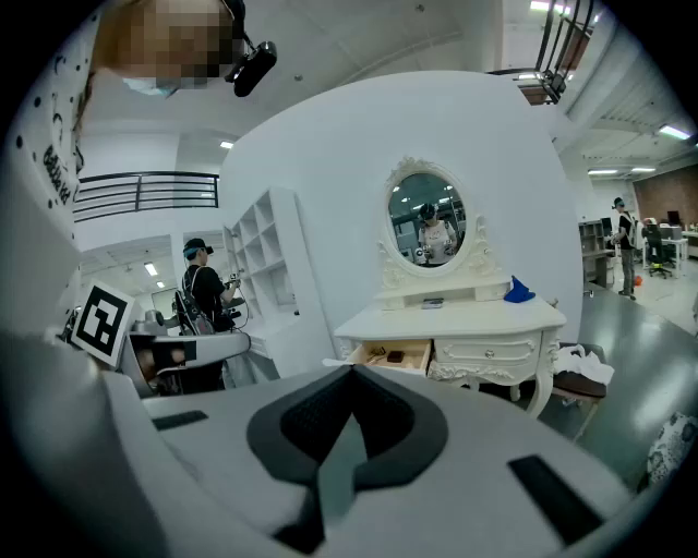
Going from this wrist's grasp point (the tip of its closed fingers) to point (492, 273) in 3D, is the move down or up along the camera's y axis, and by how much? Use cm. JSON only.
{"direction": "up", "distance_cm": 11.0}

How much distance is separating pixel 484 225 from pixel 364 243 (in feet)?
2.411

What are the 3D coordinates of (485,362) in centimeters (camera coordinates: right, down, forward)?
(49.8, 29.1, 47.4)

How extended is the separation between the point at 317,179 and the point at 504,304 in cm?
149.5

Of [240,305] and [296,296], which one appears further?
[240,305]

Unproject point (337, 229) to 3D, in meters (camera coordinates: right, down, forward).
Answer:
(-0.101, -0.415, 1.217)

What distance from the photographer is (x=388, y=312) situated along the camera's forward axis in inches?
36.64

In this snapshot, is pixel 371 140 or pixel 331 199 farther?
pixel 331 199

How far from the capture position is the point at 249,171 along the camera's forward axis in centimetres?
178.1

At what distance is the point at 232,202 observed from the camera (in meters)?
2.197

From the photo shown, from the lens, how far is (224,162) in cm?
230.4

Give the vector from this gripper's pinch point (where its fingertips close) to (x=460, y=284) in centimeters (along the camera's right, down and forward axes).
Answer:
(56.8, -4.7, 64.5)

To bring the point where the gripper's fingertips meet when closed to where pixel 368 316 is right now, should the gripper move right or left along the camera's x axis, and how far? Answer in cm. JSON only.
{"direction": "right", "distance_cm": 10.8}

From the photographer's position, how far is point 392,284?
40.91 inches

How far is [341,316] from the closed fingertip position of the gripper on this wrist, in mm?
1293

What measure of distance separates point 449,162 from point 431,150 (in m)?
0.132

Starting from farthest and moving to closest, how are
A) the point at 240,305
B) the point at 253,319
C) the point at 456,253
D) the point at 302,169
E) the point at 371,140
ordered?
the point at 240,305 > the point at 253,319 > the point at 302,169 > the point at 371,140 > the point at 456,253

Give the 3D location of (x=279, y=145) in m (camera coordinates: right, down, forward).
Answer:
(-0.766, -1.494, 1.389)

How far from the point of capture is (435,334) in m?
0.569

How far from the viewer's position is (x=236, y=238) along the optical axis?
1.755 metres

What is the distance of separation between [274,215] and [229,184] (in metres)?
2.113

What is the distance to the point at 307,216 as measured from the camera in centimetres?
136.5

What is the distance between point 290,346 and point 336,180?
1309 mm

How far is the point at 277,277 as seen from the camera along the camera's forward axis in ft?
5.813

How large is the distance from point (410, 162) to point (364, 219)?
1.495 ft

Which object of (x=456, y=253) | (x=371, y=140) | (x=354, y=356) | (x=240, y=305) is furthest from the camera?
(x=240, y=305)
